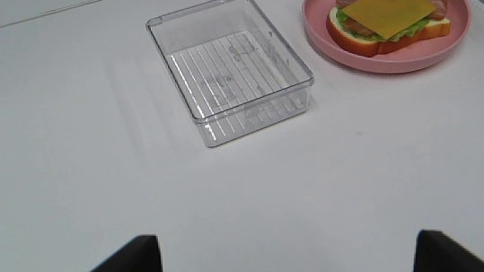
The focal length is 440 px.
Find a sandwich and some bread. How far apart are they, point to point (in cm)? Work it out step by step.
Sandwich: pixel (378, 18), depth ≈ 54.7 cm
Bread: pixel (352, 43), depth ≈ 54.0 cm
Offset across the image ≈ 4.6 cm
Depth offset = 54.7 − 54.0 = 0.7 cm
Total distance = √(offset across the image² + depth offset²) = √(4.6² + 0.7²) = 4.7 cm
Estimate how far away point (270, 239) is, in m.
0.40
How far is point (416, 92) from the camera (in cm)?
50.9
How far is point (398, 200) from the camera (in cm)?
41.6
